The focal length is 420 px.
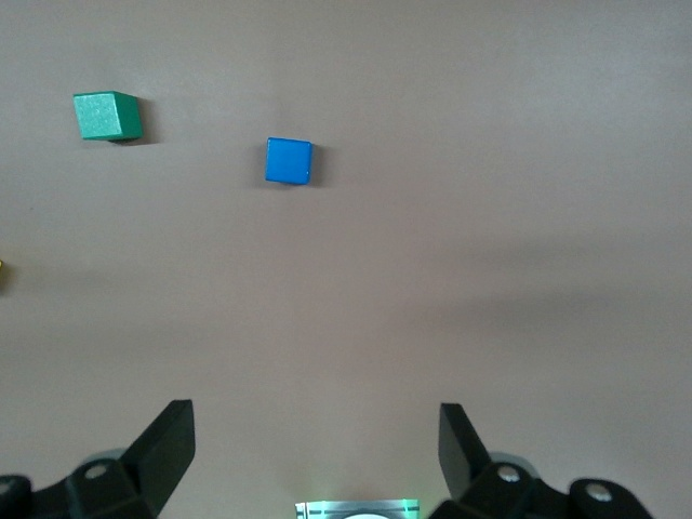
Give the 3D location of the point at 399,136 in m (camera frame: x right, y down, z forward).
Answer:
(0.064, -0.156, 0.524)

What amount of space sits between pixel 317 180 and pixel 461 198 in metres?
0.19

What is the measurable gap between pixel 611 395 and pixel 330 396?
0.41 m

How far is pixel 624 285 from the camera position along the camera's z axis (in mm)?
572

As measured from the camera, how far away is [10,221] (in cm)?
54.6

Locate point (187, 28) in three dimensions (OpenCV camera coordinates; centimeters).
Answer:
(-19.2, -27.7, 49.4)

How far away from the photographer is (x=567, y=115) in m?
0.52

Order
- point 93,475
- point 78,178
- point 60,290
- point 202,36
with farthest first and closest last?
point 60,290
point 78,178
point 202,36
point 93,475

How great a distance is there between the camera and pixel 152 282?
0.57m

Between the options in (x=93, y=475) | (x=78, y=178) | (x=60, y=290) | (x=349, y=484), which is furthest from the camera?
(x=349, y=484)

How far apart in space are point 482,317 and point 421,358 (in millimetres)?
104

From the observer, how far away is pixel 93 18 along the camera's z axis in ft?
1.61

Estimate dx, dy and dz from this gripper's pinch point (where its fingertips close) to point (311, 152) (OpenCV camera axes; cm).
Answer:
(-3.2, -18.6, 32.4)

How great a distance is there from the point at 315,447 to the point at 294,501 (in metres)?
0.10

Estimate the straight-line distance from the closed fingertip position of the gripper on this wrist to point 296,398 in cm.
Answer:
47.3

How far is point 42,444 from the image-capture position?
627mm

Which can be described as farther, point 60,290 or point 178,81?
point 60,290

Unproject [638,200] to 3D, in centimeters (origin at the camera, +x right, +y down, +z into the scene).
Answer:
(38.1, -8.0, 54.4)

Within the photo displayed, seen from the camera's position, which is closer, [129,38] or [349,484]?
[129,38]

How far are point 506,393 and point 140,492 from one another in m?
0.59

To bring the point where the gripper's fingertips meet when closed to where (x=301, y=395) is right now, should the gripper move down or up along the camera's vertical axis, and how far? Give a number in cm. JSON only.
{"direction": "down", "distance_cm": 13.6}

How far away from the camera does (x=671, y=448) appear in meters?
0.63

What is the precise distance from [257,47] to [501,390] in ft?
1.86

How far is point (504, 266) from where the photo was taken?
565 millimetres

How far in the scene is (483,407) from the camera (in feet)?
2.02

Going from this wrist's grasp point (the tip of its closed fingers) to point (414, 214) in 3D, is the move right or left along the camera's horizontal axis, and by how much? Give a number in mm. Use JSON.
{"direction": "right", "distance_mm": 97}

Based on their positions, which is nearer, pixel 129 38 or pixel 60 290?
pixel 129 38
